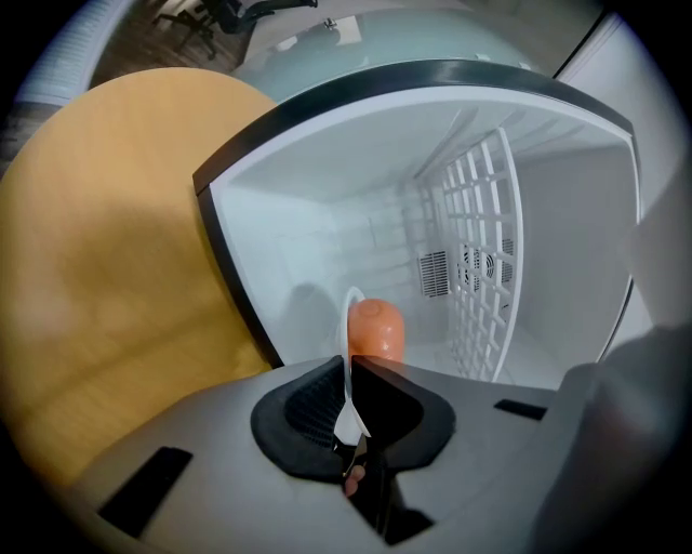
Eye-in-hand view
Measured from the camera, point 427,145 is 0.10 m away.
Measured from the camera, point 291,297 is 0.15 m away.
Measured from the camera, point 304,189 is 0.15 m away.
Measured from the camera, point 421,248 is 0.27 m away.
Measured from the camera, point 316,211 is 0.22 m away.
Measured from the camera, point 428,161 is 0.14 m away.
